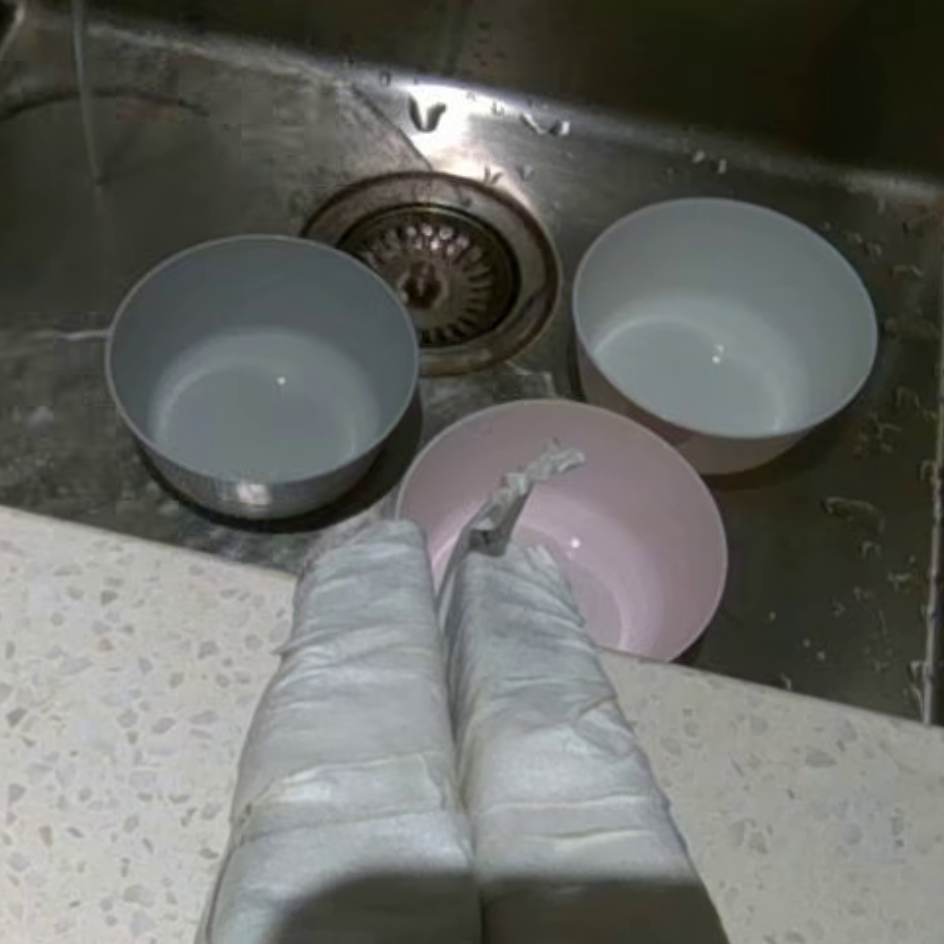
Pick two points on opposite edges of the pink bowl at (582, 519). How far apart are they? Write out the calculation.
True span ≈ 12.8 cm
Edge pixels: (420, 454), (725, 576)
Apparent span = √((725 − 420)² + (576 − 454)²) = 328 px
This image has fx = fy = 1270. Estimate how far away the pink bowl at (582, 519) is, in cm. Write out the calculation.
Distance from the camera = focal length × true span ÷ apparent span = 1270 × 12.8 ÷ 328 = 49.6 cm
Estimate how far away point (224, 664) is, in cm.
24.4
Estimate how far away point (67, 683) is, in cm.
24.1
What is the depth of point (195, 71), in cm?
63.2
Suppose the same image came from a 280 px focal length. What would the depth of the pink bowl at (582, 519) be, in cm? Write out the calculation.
Distance from the camera = focal length × true span ÷ apparent span = 280 × 12.8 ÷ 328 = 10.9 cm
